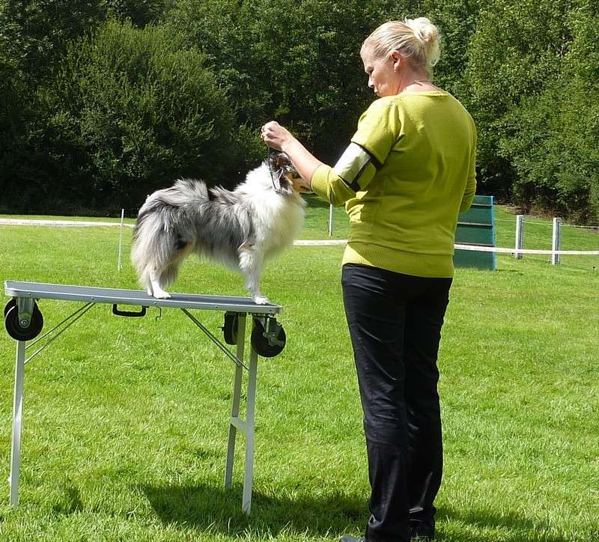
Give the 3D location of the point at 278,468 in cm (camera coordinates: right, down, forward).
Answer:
(-11, 108, 420)

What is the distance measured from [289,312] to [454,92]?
35.0 metres

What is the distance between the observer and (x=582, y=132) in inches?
1294

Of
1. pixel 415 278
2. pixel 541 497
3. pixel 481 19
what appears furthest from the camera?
pixel 481 19

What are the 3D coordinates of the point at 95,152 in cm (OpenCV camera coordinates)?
(-920, -535, 3469)

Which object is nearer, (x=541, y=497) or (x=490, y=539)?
(x=490, y=539)

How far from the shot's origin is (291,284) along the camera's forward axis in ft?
38.5

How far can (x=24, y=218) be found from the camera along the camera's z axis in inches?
1067

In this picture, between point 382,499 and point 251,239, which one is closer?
point 382,499

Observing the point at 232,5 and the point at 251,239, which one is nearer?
the point at 251,239

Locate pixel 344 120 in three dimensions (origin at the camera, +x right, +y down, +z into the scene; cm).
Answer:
(266, -881, 4512)

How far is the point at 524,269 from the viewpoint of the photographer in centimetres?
1598

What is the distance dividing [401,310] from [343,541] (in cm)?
104

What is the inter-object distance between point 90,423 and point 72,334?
2.57m

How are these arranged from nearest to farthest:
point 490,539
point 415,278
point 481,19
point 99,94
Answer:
1. point 415,278
2. point 490,539
3. point 99,94
4. point 481,19

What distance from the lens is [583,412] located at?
5.88 meters

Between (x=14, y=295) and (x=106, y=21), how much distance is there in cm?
3708

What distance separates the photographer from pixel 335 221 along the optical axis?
1212 inches

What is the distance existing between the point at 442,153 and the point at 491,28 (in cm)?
3928

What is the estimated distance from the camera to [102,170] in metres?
34.4

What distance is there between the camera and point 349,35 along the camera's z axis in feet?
147

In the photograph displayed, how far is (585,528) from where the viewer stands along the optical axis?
3535 millimetres

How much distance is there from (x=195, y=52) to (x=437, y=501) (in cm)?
3628
